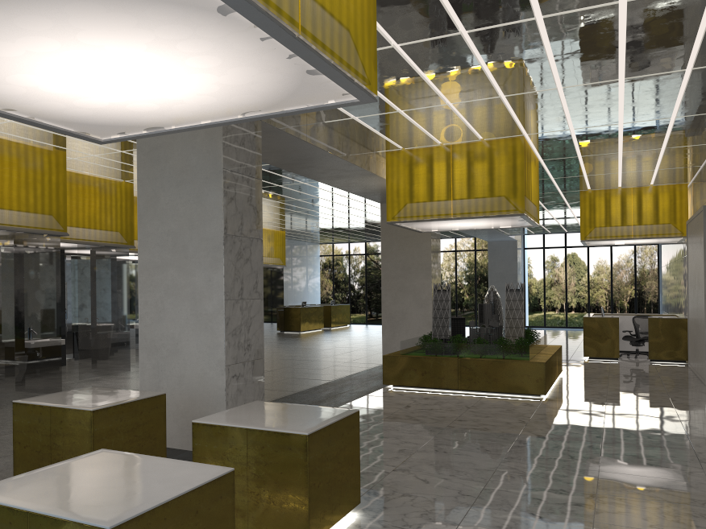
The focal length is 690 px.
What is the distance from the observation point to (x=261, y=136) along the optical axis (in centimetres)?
1166

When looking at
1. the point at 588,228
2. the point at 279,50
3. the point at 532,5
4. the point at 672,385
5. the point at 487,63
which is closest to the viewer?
the point at 279,50

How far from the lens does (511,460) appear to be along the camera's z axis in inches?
423

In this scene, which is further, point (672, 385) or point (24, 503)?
point (672, 385)

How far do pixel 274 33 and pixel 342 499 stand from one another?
16.2 feet

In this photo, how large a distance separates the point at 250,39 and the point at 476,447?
866 centimetres

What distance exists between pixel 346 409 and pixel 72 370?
49.4 ft

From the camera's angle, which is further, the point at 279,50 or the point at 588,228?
the point at 588,228

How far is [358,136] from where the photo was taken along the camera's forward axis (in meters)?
15.8

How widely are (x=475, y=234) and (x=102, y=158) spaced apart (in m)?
25.8

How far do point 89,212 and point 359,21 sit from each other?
1479 cm

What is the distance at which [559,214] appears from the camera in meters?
35.2

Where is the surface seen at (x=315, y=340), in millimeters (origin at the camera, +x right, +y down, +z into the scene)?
(-1844, 3742, 34152)

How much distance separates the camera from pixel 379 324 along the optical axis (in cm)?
5020

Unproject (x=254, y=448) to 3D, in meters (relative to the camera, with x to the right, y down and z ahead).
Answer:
(-0.95, 1.81, 6.68)

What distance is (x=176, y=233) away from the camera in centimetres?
1058

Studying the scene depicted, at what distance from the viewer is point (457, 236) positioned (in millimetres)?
47533

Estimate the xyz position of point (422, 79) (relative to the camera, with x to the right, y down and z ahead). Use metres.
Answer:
(1.07, -2.99, 11.86)

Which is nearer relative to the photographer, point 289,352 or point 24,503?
point 24,503

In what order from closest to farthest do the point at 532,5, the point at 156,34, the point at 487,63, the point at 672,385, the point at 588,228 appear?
the point at 156,34, the point at 532,5, the point at 487,63, the point at 672,385, the point at 588,228

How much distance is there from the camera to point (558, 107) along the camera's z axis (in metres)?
14.4

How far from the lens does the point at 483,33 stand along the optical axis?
9970 millimetres

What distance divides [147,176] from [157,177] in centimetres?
21
